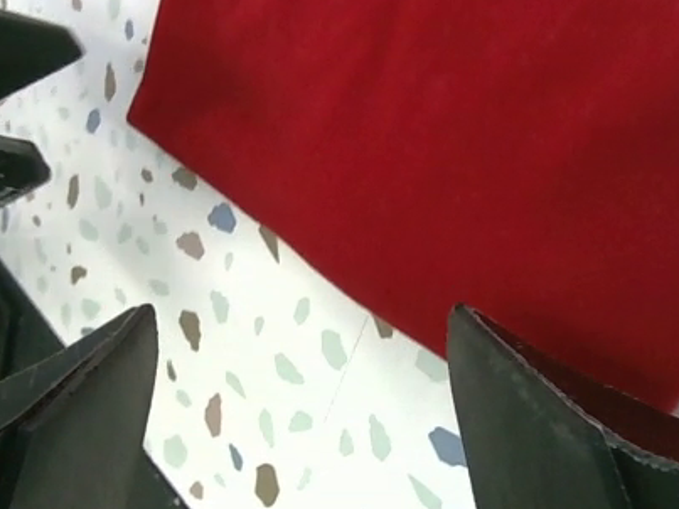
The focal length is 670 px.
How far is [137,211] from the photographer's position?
327 mm

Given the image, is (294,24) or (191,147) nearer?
(294,24)

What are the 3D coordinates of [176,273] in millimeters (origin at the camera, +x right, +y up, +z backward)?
(-77, -9, -308)

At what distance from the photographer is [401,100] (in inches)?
7.88

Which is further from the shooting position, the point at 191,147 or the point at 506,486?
the point at 191,147

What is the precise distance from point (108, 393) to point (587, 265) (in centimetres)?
11.9

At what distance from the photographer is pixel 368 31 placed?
20.5 centimetres

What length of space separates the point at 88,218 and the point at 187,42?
0.466ft

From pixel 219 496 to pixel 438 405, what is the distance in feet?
0.435

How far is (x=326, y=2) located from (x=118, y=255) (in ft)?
0.616

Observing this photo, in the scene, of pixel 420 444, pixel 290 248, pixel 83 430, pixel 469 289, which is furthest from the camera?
pixel 290 248

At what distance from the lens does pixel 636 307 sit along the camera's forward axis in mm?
162

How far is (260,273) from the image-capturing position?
0.269 meters

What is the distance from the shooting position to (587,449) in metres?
0.079

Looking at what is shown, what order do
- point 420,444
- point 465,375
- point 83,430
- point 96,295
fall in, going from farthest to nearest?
point 96,295, point 420,444, point 465,375, point 83,430

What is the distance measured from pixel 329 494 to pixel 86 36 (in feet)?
0.876

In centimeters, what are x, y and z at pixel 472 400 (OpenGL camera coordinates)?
(2.6, -2.8, -13.0)

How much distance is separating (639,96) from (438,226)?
0.210ft

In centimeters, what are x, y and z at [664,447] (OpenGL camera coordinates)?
(3.6, -2.1, -7.5)

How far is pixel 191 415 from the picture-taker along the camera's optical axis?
30.7cm

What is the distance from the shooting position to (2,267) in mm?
448

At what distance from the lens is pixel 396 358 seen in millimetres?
225

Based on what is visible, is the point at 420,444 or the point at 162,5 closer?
the point at 420,444
